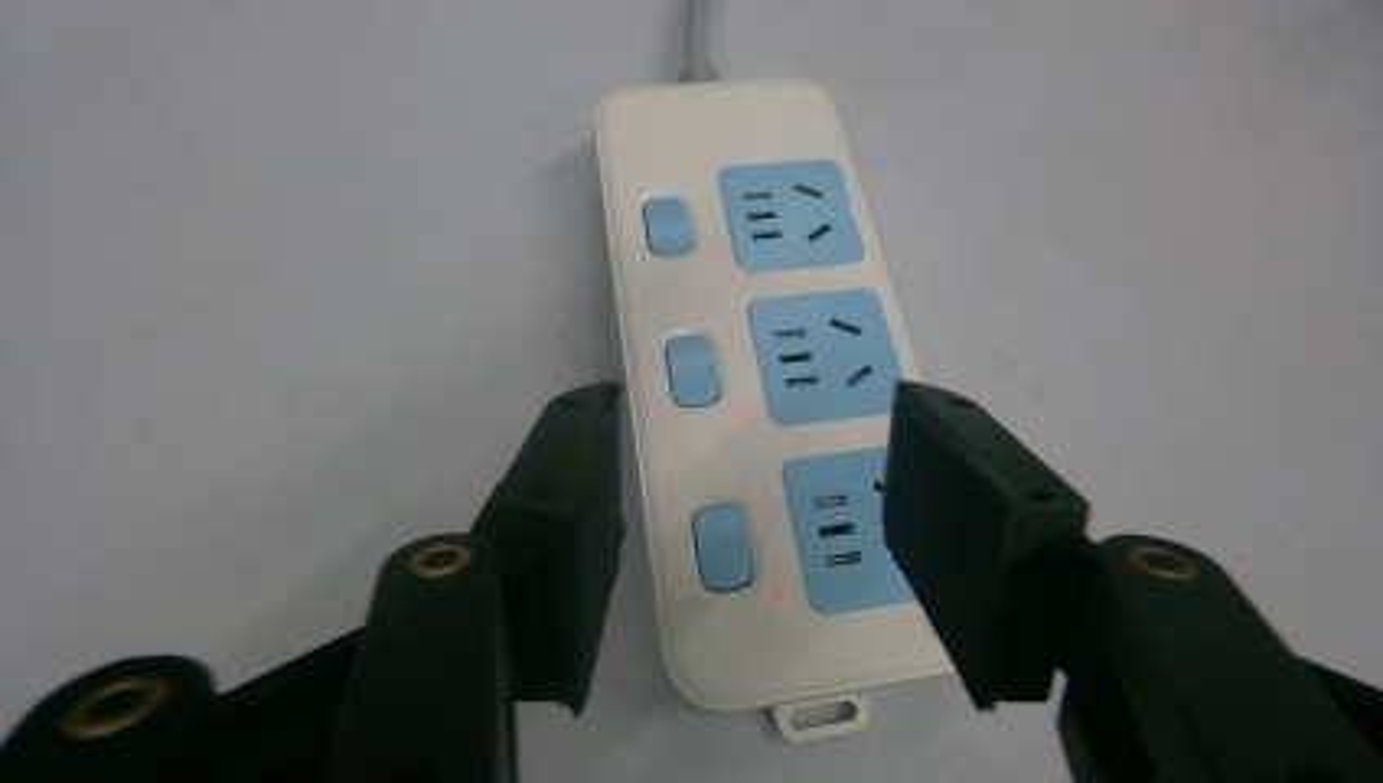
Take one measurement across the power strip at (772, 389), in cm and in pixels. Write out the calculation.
Physical size ~ 17.4 cm
Edges: (733, 82), (817, 736)
Apparent size = sqrt((817 - 733)**2 + (736 - 82)**2) = 659 px
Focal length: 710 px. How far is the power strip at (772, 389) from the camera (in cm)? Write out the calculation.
Distance from the camera = focal length * physical size / apparent size = 710 * 17.4 / 659 = 18.7 cm
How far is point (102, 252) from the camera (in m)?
0.203
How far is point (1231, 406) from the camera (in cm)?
20.4
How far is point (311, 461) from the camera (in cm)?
18.2
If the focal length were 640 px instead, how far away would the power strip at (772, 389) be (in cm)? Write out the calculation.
Distance from the camera = focal length * physical size / apparent size = 640 * 17.4 / 659 = 16.9 cm
